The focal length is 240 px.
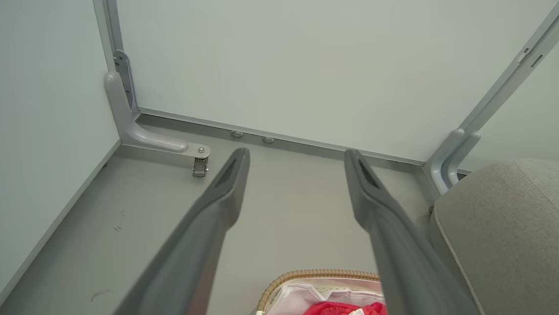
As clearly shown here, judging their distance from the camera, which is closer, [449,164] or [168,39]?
[168,39]

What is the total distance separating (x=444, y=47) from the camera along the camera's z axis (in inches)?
20.65

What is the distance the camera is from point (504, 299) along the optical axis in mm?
393

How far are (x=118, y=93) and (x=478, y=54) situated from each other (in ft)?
2.73

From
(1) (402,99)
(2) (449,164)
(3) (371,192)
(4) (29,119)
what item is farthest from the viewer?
(2) (449,164)

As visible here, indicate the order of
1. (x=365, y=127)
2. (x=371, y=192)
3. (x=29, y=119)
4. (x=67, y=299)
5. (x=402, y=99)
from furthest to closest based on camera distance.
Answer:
(x=365, y=127)
(x=402, y=99)
(x=67, y=299)
(x=29, y=119)
(x=371, y=192)

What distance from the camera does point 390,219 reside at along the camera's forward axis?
0.07 m

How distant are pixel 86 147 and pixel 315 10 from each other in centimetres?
53.5

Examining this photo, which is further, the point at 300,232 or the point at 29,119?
the point at 300,232

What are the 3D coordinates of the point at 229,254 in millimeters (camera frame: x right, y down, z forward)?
(-105, 209, 531)

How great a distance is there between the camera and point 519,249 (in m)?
0.39

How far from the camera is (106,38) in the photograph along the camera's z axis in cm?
43.5

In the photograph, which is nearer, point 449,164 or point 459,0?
point 459,0

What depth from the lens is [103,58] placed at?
44.4 centimetres

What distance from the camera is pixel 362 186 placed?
8.2cm

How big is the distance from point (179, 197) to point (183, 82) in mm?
289

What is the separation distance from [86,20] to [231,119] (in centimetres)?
37.9

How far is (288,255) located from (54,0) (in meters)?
0.60

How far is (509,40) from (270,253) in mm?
754

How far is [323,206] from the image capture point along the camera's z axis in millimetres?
672

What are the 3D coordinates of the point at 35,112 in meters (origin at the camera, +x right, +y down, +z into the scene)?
(-0.345, -0.063, 0.332)

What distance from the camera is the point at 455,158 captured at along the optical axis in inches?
30.14

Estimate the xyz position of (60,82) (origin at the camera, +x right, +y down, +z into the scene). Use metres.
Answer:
(-0.339, -0.115, 0.363)
